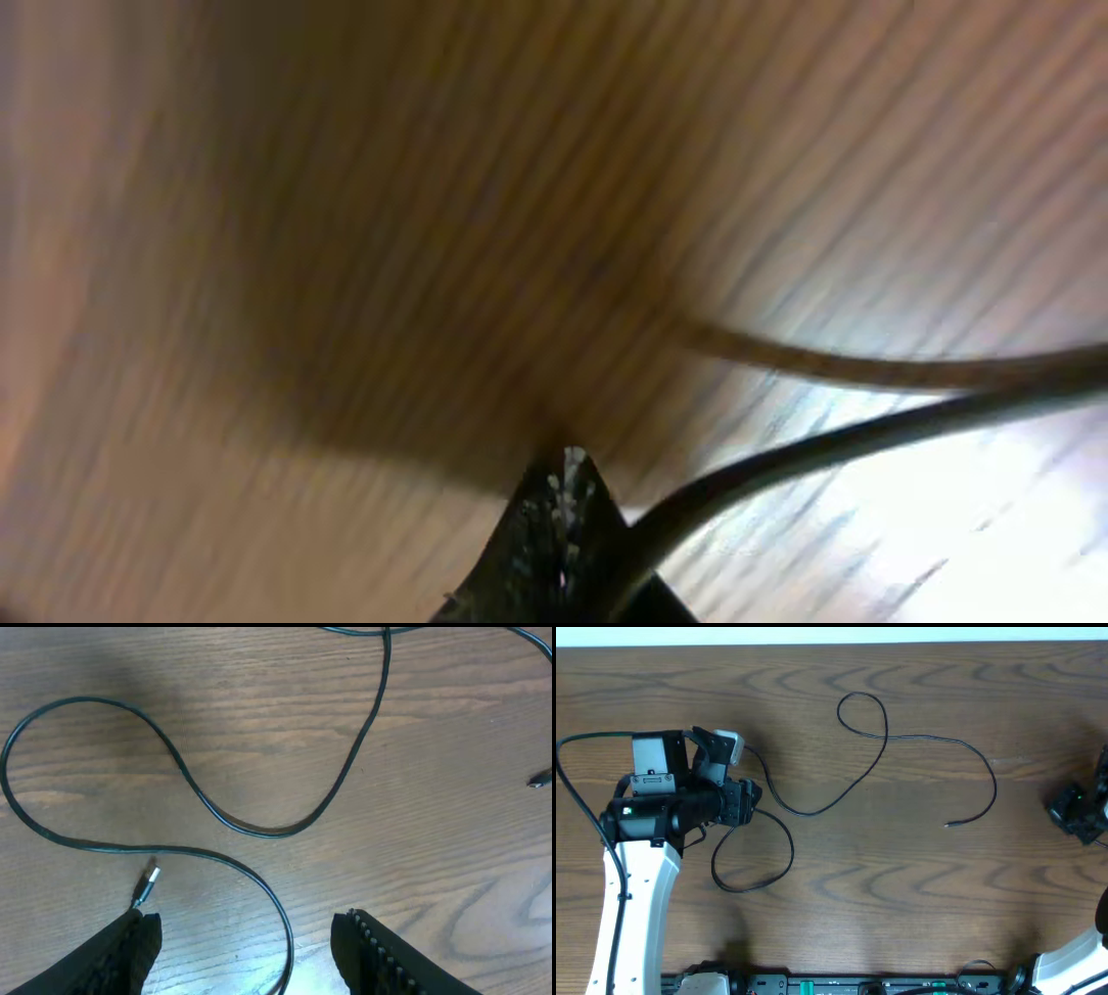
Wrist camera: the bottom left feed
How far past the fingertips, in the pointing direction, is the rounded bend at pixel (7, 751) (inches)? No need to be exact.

8 inches.

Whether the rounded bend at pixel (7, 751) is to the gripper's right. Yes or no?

No.

